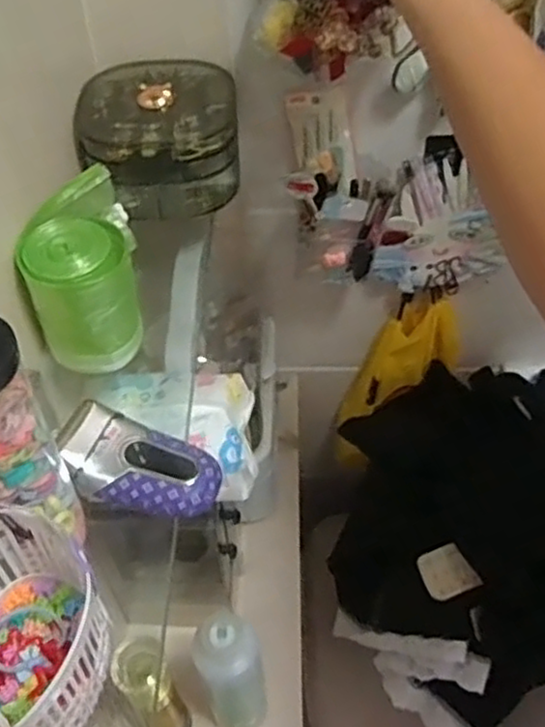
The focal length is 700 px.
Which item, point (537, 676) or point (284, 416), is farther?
point (284, 416)

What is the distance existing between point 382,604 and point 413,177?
49.5cm

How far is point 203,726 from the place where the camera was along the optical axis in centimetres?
75.3

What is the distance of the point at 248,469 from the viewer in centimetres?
64.6

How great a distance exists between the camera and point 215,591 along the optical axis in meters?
0.81

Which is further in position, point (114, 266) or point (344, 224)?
point (344, 224)

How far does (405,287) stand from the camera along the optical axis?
0.91 metres

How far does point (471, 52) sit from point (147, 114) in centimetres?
35.9

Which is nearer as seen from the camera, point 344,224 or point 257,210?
point 344,224

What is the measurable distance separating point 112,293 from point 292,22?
29.5cm

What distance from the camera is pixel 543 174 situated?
1.197ft

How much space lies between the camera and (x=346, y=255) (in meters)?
0.81

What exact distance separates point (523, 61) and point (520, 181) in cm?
7.2

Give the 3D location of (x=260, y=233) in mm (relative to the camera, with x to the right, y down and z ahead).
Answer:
(-16, -166, 896)

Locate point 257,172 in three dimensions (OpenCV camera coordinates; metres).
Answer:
(-0.019, -0.233, 0.854)

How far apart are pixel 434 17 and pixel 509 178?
0.363 ft

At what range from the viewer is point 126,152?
2.040 ft

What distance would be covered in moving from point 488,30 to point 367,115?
0.38 m

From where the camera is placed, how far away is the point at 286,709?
30.33 inches

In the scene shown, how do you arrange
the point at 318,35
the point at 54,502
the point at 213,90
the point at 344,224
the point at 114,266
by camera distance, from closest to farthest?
1. the point at 54,502
2. the point at 114,266
3. the point at 318,35
4. the point at 213,90
5. the point at 344,224

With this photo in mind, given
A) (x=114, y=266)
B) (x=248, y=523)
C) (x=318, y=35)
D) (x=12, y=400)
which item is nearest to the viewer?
(x=12, y=400)

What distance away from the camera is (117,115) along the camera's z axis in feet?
2.20

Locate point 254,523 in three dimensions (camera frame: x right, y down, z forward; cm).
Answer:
(-2.2, 19.5, 86.0)
